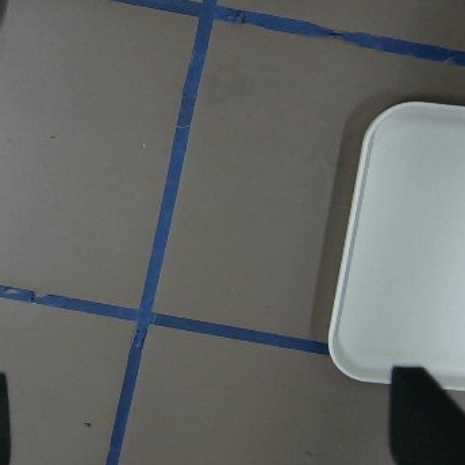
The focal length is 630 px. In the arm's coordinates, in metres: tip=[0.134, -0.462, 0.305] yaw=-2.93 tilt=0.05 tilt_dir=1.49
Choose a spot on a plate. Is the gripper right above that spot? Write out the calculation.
Plate: at (460, 275)
Spot straight below the gripper: (171, 166)
Error right in the image ~ 0.220 m
Error up in the image ~ -0.090 m
Image right, in the arm's axes = (cos(yaw), sin(yaw)) = (cos(-2.93), sin(-2.93)) = (-0.978, -0.210)
Image up, in the arm's axes = (-sin(yaw), cos(yaw)) = (0.210, -0.978)
Move = error right * image right + error up * image up = 0.220 * (-0.978, -0.210) + (-0.090) * (0.210, -0.978) = (-0.234, 0.042) m
New position = tip + move = (0.134, -0.462) + (-0.234, 0.042) = (-0.100, -0.420) m
Length of the move = sqrt((-0.234)**2 + 0.042**2) = 0.238 m
Lined up (within 0.02 m)? 0.238 >= 0.02, so no
